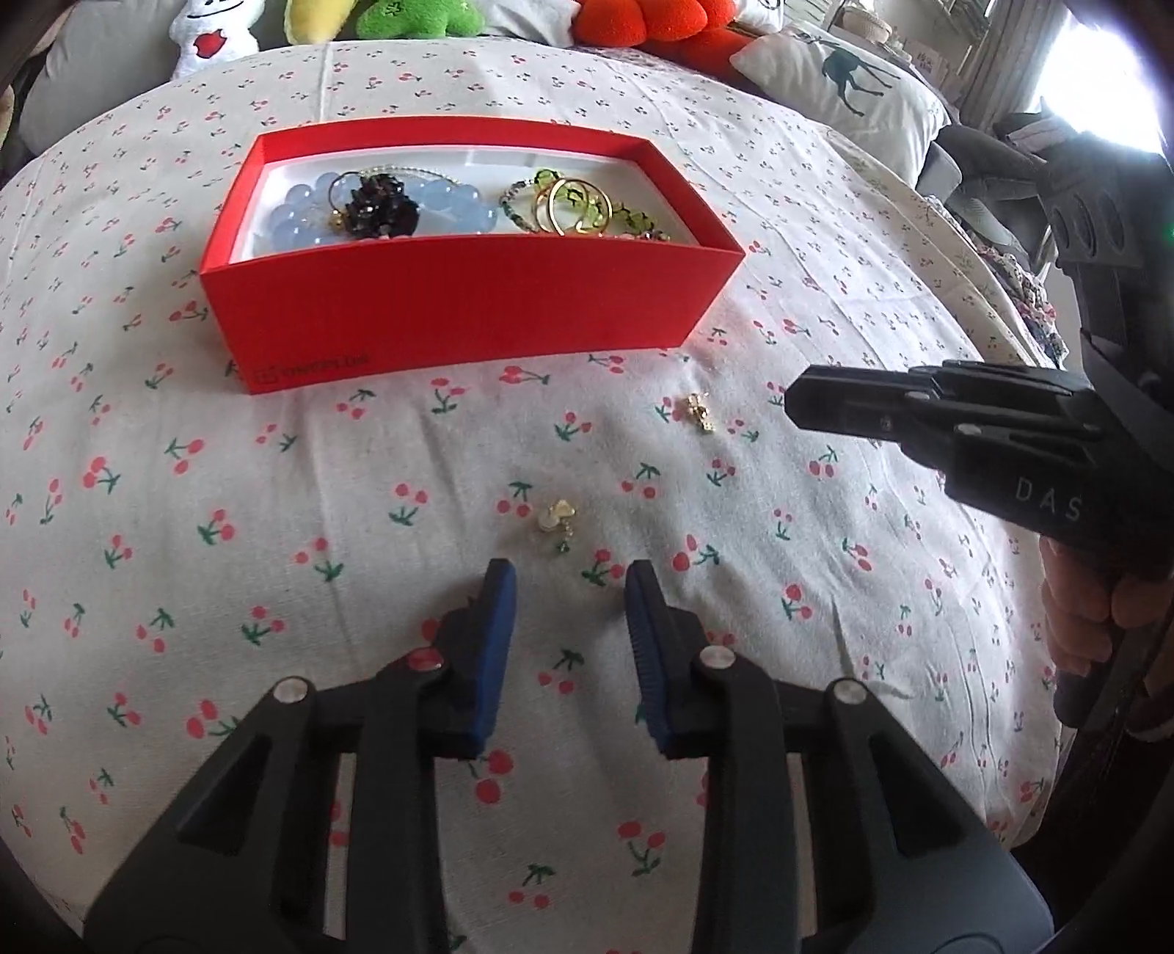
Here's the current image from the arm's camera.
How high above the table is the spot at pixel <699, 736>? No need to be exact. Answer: It's 47 mm up.
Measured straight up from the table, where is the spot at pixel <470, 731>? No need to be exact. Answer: Its height is 40 mm.
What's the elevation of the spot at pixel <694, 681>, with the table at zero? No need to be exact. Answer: Its height is 42 mm.
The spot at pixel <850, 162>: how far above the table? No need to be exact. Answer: Its height is 54 mm.
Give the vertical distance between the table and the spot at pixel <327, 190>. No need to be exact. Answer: Its height is 44 mm.
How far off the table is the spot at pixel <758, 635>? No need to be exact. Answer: It's 0 mm up.
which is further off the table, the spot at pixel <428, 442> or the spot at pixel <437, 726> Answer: The spot at pixel <437, 726> is higher.
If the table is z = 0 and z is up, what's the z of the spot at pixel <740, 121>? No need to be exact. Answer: Its height is 39 mm.
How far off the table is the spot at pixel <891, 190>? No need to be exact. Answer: Its height is 61 mm.
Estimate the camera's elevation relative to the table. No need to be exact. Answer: The camera is at 119 mm.
